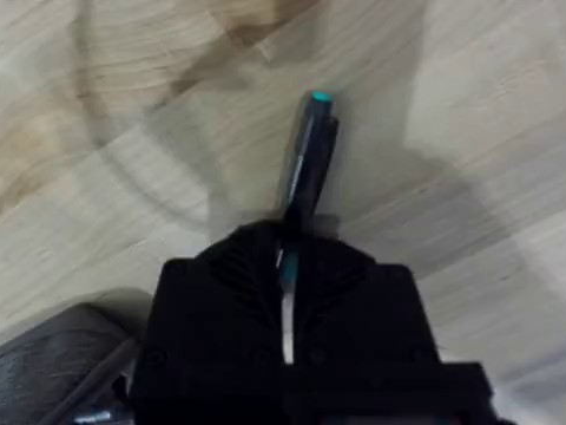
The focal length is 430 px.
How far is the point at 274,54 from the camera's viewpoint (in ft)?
0.57

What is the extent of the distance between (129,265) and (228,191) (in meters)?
0.07

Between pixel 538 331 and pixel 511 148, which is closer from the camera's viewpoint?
pixel 511 148

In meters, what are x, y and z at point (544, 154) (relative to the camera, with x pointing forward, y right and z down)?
(0.187, 0.114, -0.025)

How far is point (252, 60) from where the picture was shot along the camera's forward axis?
0.571 feet

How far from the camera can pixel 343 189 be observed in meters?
0.20

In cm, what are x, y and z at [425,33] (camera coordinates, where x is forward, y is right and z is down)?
(16.8, 5.6, -7.0)

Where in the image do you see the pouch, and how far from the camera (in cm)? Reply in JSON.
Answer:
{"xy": [33, 366], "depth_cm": 20.9}

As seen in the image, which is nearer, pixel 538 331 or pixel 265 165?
pixel 265 165

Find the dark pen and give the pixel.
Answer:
(309, 155)

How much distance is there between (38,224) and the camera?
20.9 cm

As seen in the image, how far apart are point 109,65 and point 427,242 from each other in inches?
6.39

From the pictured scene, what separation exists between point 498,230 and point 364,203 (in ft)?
0.21

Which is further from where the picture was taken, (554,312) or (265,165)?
(554,312)

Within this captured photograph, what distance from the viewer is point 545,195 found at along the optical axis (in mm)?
195

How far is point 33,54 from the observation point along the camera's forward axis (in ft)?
0.58

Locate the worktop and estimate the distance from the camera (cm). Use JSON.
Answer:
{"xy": [515, 177], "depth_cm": 19.2}

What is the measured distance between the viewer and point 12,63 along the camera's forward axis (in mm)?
177

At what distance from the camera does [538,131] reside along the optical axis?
183mm

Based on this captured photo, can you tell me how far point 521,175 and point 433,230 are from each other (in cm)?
4.5
